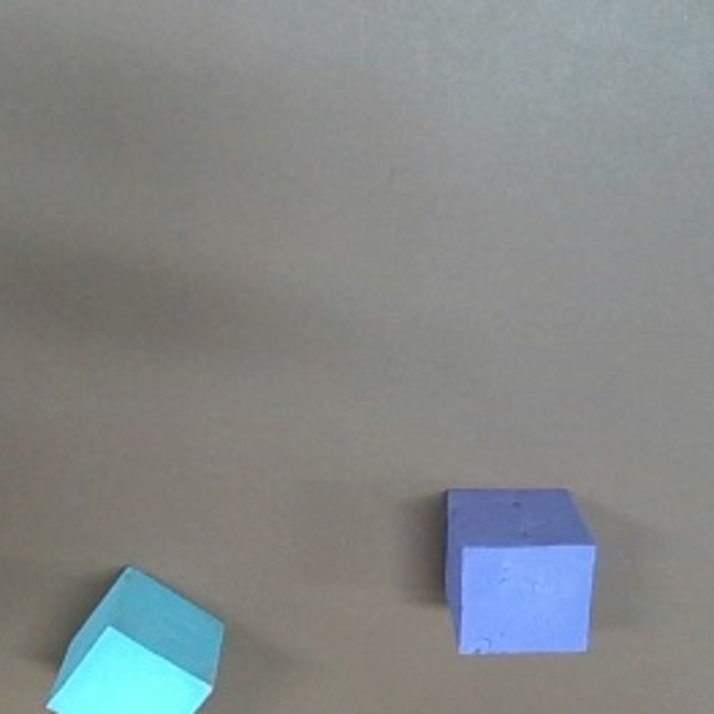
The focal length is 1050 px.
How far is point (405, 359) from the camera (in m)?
0.511
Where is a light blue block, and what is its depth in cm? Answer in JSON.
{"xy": [139, 666], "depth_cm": 50.6}
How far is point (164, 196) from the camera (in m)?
0.483
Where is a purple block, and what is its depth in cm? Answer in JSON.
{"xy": [519, 549], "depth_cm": 48.5}
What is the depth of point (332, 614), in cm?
56.2
